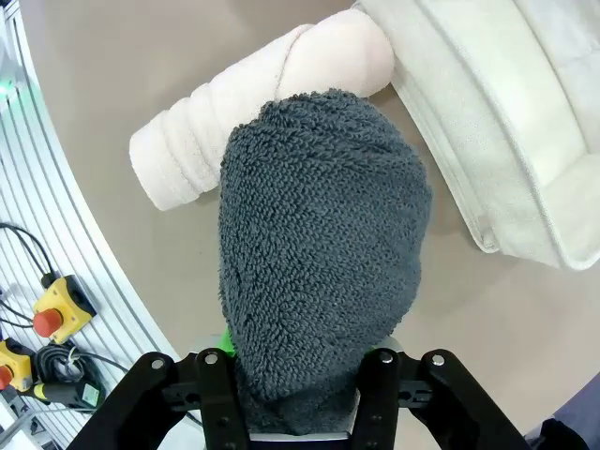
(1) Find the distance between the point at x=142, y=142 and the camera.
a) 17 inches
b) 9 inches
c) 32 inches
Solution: b
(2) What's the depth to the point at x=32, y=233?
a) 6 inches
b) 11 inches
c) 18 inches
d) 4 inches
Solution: c
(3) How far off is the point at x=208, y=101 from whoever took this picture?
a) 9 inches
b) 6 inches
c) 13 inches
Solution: a
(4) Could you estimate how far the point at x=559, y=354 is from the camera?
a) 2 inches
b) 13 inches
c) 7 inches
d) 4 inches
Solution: b
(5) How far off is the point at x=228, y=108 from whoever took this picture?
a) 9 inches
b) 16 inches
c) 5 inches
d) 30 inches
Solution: a
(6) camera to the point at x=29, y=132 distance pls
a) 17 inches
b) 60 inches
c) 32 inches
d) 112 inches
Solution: a
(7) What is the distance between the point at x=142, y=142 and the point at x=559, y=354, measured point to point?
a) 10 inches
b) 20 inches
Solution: b
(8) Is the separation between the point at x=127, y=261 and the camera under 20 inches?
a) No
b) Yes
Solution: b
